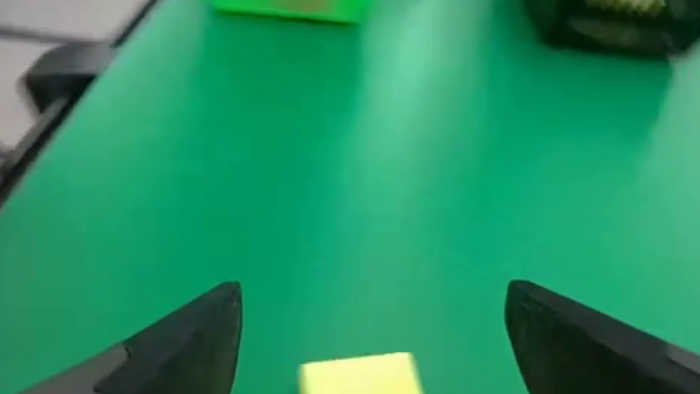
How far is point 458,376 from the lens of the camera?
0.148 metres

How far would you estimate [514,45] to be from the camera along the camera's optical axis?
299 millimetres

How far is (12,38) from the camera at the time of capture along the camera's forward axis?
1.612 metres

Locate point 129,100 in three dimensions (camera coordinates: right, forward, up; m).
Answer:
(-0.102, 0.219, 0.044)

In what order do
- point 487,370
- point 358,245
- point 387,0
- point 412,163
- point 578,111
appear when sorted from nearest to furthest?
point 487,370
point 358,245
point 412,163
point 578,111
point 387,0

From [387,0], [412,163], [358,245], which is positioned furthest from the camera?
[387,0]

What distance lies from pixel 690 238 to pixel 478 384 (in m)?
0.122

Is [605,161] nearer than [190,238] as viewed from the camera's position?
No

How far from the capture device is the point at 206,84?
23.4 cm

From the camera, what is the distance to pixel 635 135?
250mm

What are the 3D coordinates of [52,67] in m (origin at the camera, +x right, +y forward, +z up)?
(-0.145, 0.229, 0.063)

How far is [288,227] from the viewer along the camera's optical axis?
0.590 ft

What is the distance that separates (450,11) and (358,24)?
67mm

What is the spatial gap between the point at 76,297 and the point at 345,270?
8.9cm

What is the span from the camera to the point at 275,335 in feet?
0.490

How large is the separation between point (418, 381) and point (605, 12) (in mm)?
238

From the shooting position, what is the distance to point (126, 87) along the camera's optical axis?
0.739 ft

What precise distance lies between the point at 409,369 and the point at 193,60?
0.624 feet

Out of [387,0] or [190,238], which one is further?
[387,0]

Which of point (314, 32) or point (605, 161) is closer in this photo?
point (605, 161)

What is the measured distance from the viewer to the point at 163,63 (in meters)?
0.241

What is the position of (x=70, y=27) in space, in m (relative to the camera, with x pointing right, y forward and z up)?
(-0.998, 1.688, 0.605)
